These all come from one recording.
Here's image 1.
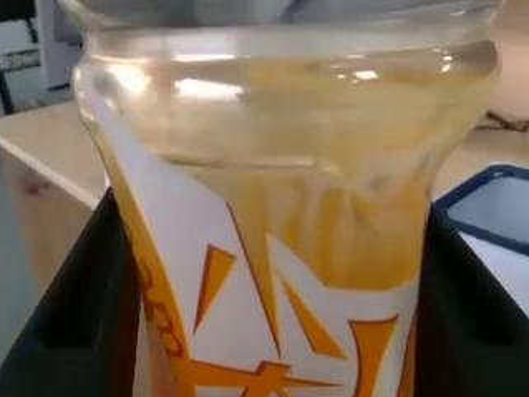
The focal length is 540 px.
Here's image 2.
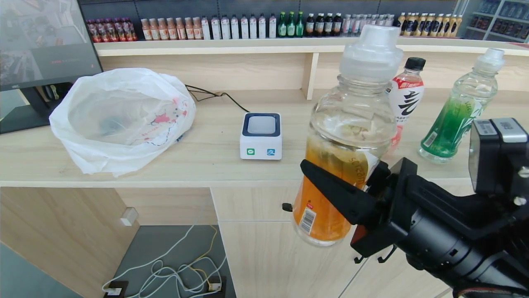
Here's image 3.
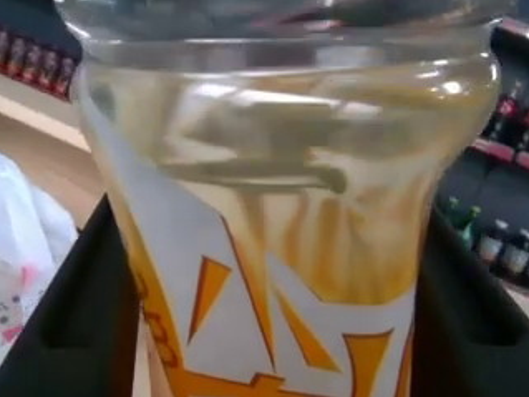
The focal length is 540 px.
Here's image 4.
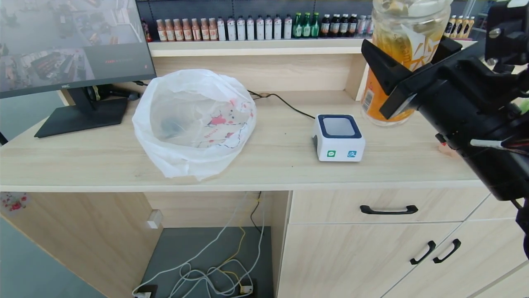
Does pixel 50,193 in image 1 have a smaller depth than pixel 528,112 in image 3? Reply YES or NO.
YES
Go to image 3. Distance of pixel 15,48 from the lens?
2.116 metres
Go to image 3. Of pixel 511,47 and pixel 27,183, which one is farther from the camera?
Pixel 511,47
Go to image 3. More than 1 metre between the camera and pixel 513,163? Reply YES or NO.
YES
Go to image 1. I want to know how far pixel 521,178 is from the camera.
0.366 metres
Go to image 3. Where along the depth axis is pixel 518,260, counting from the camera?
1.846 metres
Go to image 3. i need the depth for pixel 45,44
2.117 metres
